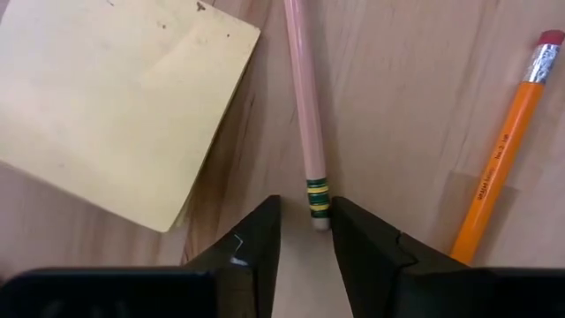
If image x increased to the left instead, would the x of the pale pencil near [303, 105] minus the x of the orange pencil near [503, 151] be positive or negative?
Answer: positive
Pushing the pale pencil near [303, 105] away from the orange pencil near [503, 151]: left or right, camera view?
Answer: left
